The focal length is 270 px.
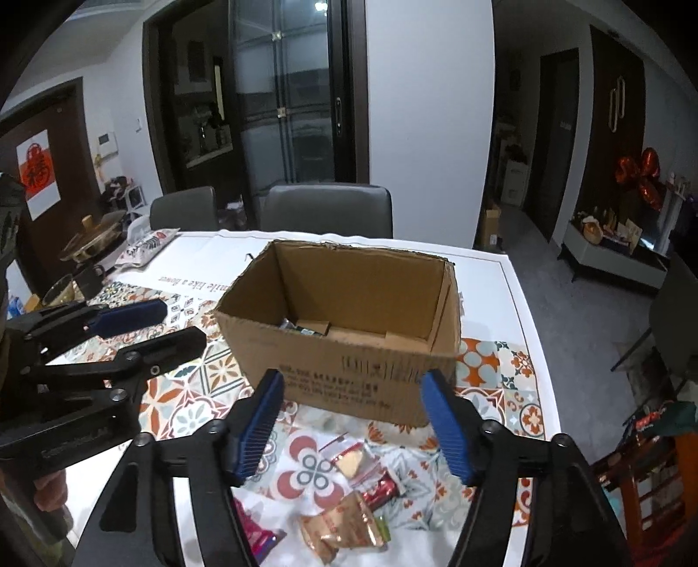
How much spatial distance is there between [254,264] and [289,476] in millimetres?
253

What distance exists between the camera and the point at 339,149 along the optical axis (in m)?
1.281

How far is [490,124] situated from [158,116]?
6.922 ft

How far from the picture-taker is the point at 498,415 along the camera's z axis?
295mm

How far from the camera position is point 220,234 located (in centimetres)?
72.7

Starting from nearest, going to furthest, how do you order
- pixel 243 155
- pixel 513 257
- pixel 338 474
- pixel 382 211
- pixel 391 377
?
pixel 391 377, pixel 338 474, pixel 382 211, pixel 243 155, pixel 513 257

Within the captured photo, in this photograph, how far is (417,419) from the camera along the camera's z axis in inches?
10.90

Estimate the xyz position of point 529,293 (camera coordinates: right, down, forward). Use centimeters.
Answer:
(123.1, -5.1, 158.5)

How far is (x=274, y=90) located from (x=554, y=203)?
2.632 metres

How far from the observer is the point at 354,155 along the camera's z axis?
1283 mm

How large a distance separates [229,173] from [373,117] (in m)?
1.824

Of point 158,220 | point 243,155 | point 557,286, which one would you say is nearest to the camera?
point 158,220

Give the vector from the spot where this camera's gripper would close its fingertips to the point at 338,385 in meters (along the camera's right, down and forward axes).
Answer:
(-0.015, 0.048, 0.130)

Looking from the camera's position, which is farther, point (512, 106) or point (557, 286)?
point (512, 106)

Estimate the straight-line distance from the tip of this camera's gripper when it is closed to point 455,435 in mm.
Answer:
61

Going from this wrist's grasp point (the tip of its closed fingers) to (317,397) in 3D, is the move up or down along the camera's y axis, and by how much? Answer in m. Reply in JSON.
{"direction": "down", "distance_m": 0.075}

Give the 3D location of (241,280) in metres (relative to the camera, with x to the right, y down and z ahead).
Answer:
(-0.126, -0.022, 0.285)

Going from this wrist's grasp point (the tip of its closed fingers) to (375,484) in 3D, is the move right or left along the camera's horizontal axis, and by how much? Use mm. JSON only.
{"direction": "right", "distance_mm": 24}

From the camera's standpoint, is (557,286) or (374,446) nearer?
(374,446)

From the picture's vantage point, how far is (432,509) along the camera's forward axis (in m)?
0.216

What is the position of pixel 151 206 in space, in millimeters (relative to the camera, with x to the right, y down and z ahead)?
(-831, -390, 830)

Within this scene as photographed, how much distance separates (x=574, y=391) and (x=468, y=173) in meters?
1.260

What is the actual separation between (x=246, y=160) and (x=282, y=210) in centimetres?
106.2

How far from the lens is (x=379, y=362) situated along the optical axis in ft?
0.705

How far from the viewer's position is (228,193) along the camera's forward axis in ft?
7.632

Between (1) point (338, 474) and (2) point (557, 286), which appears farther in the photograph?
(2) point (557, 286)

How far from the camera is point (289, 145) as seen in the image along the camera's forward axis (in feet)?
4.391
